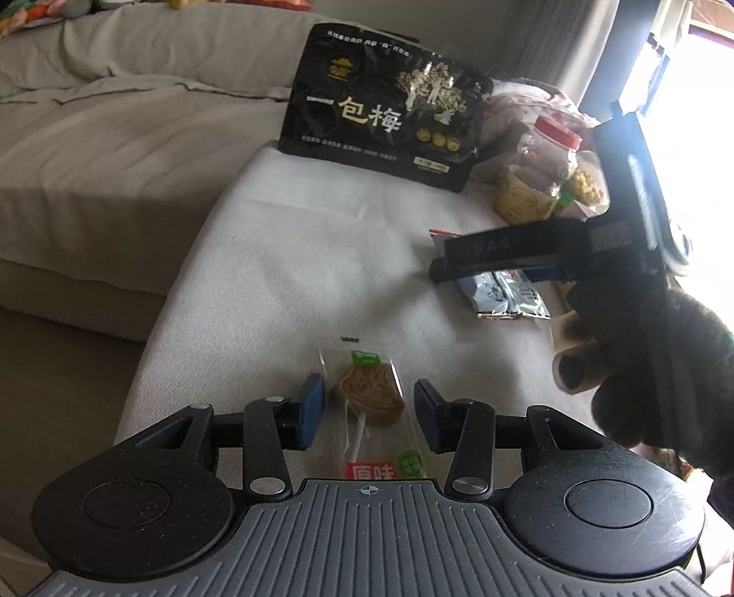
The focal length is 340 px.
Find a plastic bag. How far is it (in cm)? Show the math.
Location: (365, 405)
Edges: (332, 421), (406, 405)
Size in the image = sqrt((406 - 332)^2 + (421 - 405)^2) = 76 px
Actual size ≈ 3.4 cm
Distance = focal length * actual size / size in the image = 340 * 3.4 / 76 = 15.2 cm
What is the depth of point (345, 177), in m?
0.353
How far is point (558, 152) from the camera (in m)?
0.353
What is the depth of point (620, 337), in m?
0.133
